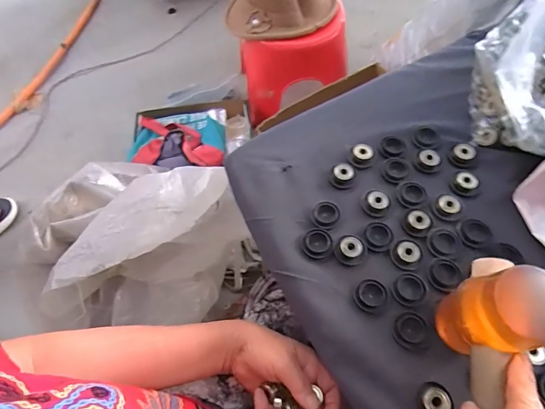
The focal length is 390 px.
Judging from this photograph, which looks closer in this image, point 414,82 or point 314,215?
point 314,215

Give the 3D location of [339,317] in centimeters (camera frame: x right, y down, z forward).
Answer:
(6.5, 10.8, 37.2)

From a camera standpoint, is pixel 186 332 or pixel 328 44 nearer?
pixel 186 332

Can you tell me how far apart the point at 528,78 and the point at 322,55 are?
646 millimetres

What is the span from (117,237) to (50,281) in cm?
9.9

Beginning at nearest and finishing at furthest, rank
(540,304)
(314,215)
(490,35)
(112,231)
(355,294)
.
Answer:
(540,304) → (355,294) → (314,215) → (490,35) → (112,231)

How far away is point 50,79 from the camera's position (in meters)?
1.337

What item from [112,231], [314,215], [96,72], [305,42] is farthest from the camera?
[96,72]

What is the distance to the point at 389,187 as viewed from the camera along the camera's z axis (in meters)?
0.441

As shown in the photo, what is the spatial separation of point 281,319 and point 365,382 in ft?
0.412

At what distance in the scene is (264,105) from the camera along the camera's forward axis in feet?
3.533

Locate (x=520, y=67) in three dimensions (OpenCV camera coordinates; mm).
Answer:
(265, -146, 413)

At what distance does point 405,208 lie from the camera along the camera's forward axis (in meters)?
0.427

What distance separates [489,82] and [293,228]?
291 millimetres

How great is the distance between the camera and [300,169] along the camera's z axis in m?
0.460

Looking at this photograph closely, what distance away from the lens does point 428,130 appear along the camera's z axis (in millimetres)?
474

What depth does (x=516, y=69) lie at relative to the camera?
410mm

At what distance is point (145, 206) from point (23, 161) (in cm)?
78.3

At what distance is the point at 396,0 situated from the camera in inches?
59.79

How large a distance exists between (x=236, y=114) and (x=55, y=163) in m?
0.563

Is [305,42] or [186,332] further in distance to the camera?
[305,42]

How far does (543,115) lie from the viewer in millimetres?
409

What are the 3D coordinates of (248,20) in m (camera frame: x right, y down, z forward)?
(-0.060, -0.454, 0.953)
